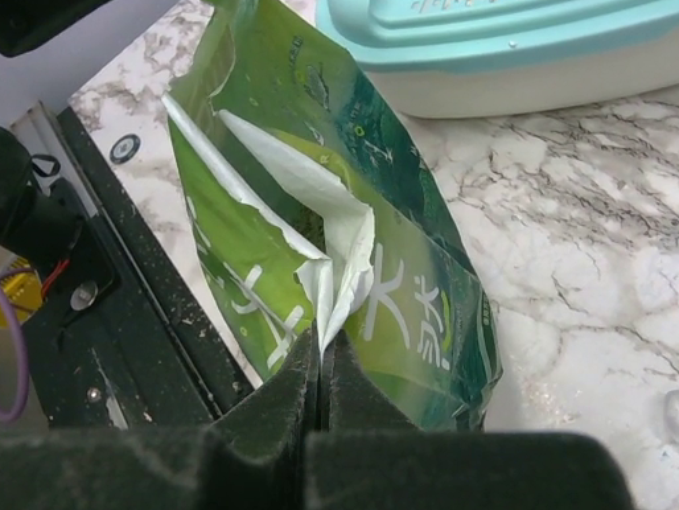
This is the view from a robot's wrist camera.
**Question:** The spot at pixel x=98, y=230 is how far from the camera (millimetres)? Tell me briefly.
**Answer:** Its depth is about 529 mm.

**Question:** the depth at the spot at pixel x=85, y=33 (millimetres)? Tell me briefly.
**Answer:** It's about 691 mm away.

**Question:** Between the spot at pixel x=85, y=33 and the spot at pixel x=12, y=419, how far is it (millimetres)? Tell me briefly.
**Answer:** The distance is about 502 mm.

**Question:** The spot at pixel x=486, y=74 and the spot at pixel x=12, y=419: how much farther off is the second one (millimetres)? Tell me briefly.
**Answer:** By about 109 mm.

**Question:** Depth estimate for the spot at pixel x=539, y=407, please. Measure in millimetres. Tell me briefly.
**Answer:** Roughly 291 mm.

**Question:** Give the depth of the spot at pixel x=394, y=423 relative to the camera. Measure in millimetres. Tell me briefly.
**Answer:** 80 mm from the camera.

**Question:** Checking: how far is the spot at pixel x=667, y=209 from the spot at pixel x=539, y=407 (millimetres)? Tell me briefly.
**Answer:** Best guess: 149 mm.

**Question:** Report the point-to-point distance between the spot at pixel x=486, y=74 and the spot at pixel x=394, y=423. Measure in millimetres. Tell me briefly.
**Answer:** Estimated: 305 mm.

